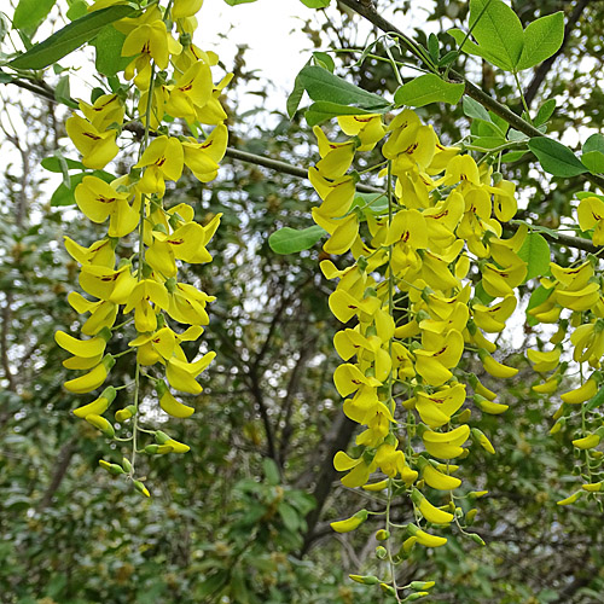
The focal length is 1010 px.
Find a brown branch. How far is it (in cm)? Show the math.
Location: (326, 475)
Edge pixels: (302, 555), (344, 416)
Size in pixels = √((344 − 302)² + (555 − 416)²) = 145 px
Real size ≈ 18.1 cm
Depth = focal length × real size / size in pixels = 1010 × 18.1 / 145 = 126.1 cm
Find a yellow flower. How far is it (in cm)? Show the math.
Location: (106, 205)
Edge pixels: (80, 184), (134, 228)
Size in pixels = √((134 − 80)² + (228 − 184)²) = 70 px
Real size ≈ 2.7 cm
Depth = focal length × real size / size in pixels = 1010 × 2.7 / 70 = 39.0 cm
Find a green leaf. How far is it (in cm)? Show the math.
Location: (70, 38)
Edge pixels: (15, 68), (131, 6)
Size in pixels = √((131 − 15)² + (68 − 6)²) = 132 px
Real size ≈ 4.8 cm
Depth = focal length × real size / size in pixels = 1010 × 4.8 / 132 = 36.7 cm
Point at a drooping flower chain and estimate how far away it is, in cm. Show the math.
Location: (414, 313)
Edge pixels: (407, 110), (418, 592)
Size in pixels = √((418 − 407)² + (592 − 110)²) = 482 px
Real size ≈ 19.3 cm
Depth = focal length × real size / size in pixels = 1010 × 19.3 / 482 = 40.4 cm
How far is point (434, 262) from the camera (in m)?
0.406
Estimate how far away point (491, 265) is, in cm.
45.5
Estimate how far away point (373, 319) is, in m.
0.395
